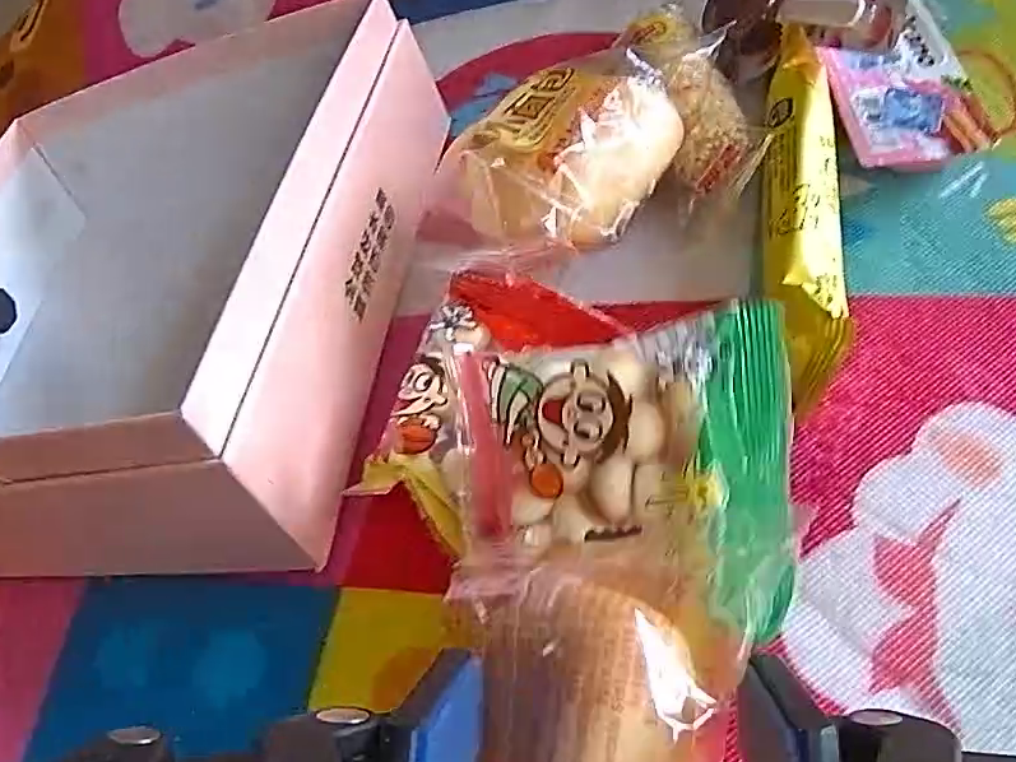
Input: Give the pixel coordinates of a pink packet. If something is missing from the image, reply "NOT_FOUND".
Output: (900, 97)
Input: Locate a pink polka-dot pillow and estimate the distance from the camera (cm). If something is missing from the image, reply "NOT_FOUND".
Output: NOT_FOUND
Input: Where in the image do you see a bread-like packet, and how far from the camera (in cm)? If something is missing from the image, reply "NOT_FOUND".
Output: (570, 149), 26 cm
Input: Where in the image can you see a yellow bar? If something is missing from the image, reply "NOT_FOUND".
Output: (797, 200)
